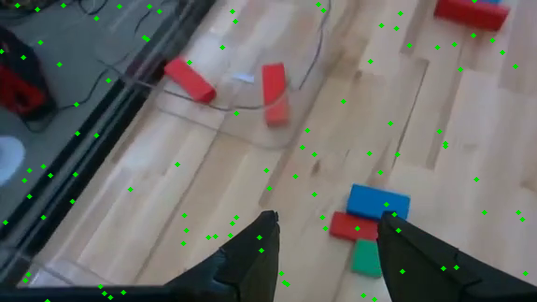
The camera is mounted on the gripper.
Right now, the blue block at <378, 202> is 209 millimetres from the gripper tips.
